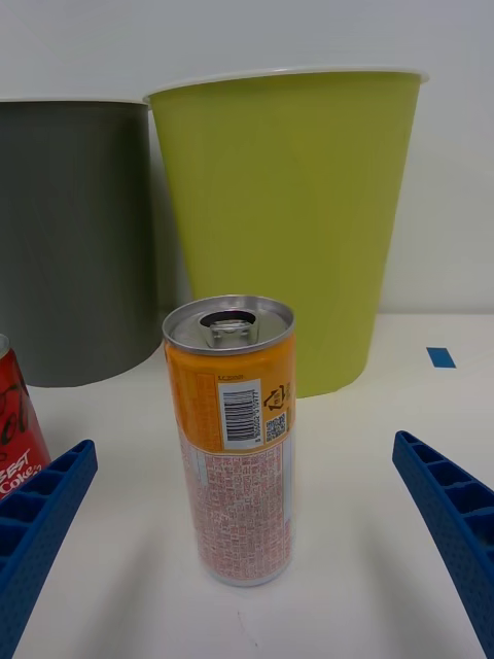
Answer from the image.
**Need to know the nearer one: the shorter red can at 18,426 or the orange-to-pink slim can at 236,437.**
The orange-to-pink slim can

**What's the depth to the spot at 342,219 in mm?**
267 millimetres

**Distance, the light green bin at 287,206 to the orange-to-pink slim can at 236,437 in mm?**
163 millimetres

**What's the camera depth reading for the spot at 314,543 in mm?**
215 millimetres

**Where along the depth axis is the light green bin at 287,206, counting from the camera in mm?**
257 millimetres

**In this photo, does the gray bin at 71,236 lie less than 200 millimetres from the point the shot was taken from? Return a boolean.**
False

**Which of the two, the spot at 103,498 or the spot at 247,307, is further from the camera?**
The spot at 103,498

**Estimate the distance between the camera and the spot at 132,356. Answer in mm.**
387 millimetres

